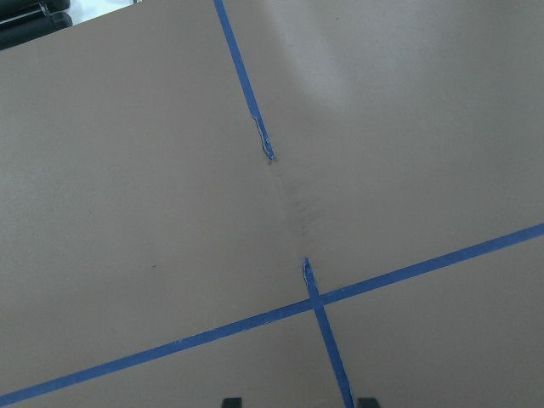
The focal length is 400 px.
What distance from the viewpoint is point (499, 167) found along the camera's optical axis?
1.248ft

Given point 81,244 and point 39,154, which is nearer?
point 81,244

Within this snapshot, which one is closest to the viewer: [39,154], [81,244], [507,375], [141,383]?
[507,375]

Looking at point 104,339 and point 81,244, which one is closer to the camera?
point 104,339

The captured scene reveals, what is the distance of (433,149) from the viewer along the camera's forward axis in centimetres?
39.3

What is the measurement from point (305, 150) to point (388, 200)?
0.10 metres

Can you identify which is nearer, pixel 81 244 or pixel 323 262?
pixel 323 262

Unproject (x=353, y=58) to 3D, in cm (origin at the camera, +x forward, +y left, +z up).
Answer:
(43.0, -8.8, 16.1)

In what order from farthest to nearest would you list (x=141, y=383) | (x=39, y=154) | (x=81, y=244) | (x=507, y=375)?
(x=39, y=154)
(x=81, y=244)
(x=141, y=383)
(x=507, y=375)

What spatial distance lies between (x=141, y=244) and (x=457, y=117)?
34.6 cm

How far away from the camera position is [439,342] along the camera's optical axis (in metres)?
0.35

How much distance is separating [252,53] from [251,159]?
12.8 centimetres

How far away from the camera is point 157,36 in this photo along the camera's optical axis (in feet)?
1.54

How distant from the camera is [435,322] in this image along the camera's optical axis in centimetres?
35.2

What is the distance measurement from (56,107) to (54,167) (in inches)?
2.96

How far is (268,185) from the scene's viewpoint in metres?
0.41

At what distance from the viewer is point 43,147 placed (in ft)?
1.48

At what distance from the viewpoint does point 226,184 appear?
411mm

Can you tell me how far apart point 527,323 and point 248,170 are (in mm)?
292

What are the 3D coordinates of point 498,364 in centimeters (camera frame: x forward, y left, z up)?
(33.8, -19.4, -13.6)

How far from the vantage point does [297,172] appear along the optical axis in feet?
1.33

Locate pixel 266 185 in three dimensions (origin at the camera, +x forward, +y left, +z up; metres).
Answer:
(0.405, 0.006, 0.021)

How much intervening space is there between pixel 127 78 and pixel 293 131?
8.21 inches
